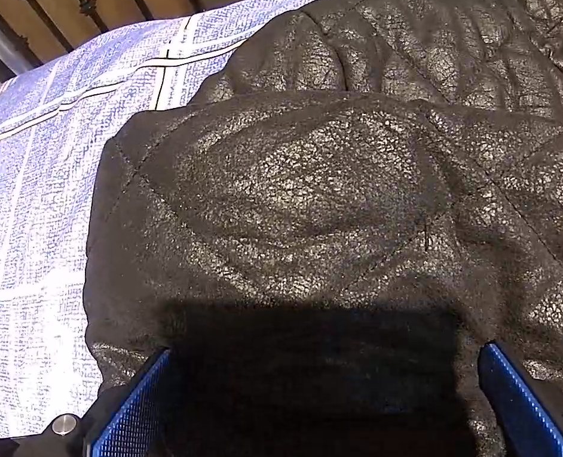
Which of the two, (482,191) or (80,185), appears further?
(80,185)

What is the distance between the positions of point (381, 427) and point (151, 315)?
0.08 metres

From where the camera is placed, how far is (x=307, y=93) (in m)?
0.12

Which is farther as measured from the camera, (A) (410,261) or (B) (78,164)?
(B) (78,164)

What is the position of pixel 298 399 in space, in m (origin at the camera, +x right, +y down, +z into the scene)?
(0.004, 0.051, 0.102)

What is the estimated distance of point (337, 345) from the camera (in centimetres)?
10.4

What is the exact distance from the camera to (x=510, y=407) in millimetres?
74

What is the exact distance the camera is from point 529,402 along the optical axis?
0.214 feet

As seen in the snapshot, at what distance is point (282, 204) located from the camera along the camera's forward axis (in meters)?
0.11

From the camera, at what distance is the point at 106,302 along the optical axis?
0.12 metres

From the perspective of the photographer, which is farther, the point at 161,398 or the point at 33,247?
the point at 33,247

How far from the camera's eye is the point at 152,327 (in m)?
0.12

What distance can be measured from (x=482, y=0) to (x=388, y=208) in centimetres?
14.2

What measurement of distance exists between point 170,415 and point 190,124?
3.95 inches

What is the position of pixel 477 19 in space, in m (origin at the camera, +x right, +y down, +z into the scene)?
(0.091, -0.104, 0.139)

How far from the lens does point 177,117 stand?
134mm

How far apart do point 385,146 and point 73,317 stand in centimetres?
17.9

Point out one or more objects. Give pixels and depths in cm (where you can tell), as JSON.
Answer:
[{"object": "bedsheet", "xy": [3, 227]}, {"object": "jacket", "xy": [391, 209], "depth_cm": 10.9}]
